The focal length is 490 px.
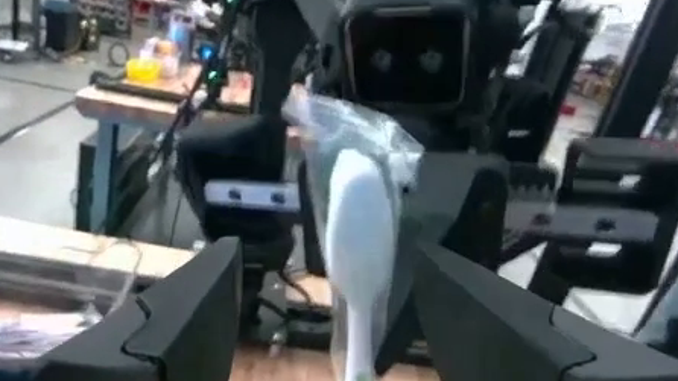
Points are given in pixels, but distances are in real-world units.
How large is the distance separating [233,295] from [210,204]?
0.431ft

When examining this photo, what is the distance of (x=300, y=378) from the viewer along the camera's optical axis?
1.834 feet

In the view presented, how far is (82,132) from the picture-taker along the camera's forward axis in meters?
3.53

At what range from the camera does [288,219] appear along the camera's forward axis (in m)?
0.22

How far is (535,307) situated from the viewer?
3.03 inches

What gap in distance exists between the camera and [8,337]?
1.484ft

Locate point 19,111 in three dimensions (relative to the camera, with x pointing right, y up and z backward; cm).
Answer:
(-251.8, 62.3, -359.5)

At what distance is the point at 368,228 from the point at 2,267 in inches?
25.18

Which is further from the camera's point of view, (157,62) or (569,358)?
(157,62)

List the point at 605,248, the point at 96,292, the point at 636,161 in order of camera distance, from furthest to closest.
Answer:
1. the point at 96,292
2. the point at 605,248
3. the point at 636,161

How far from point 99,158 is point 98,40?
4513 millimetres

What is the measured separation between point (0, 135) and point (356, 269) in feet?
12.51

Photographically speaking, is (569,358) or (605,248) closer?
(569,358)

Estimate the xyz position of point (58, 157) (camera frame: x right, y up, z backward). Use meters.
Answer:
(-1.834, 0.219, -3.025)

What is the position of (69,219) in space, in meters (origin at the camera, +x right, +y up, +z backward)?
(-1.381, -0.148, -2.377)

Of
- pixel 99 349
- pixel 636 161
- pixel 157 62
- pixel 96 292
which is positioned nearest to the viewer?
pixel 99 349

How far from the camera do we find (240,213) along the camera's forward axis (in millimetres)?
225

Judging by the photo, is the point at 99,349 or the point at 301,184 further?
the point at 301,184

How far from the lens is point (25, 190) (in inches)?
99.48

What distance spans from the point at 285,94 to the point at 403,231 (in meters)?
0.40

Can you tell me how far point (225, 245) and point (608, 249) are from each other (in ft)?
0.52

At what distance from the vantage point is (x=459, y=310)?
0.280 feet

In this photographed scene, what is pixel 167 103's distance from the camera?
1551 mm
